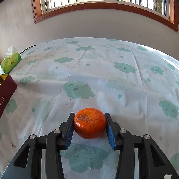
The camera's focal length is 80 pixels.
Looking at the picture, what's the actual width of the tangerine seen at (90, 123), in m?
=> My estimate is 0.040 m.
Work out how far the tangerine seen at (90, 123) is from the camera's viewpoint. In m, please.
=> It's about 0.091 m away.
